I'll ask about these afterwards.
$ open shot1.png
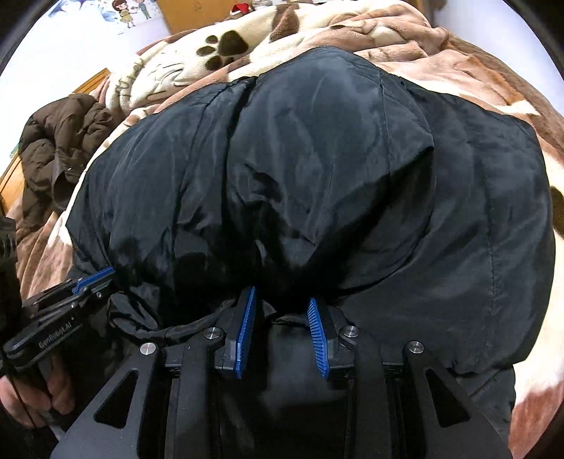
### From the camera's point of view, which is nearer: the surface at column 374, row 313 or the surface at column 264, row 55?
the surface at column 374, row 313

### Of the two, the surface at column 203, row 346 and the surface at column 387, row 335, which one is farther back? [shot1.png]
the surface at column 387, row 335

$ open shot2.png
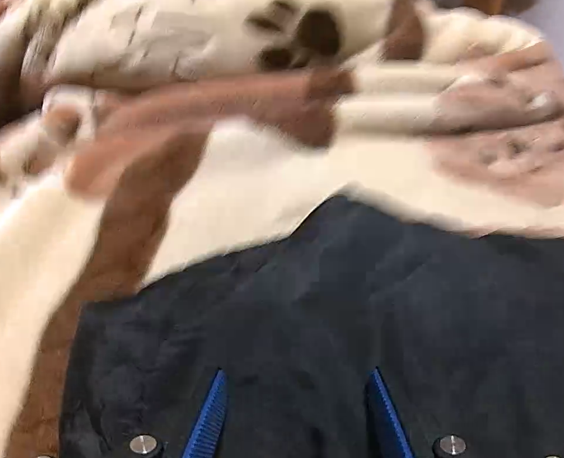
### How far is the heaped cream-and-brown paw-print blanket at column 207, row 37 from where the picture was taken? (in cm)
40.2 centimetres

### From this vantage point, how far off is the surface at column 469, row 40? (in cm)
49.6 centimetres

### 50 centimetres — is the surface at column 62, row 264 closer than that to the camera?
yep

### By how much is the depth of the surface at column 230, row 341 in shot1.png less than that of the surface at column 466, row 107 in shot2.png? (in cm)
33.4 centimetres

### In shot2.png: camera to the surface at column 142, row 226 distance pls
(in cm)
26.5 centimetres

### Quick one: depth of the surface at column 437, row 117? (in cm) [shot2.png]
40.3 centimetres

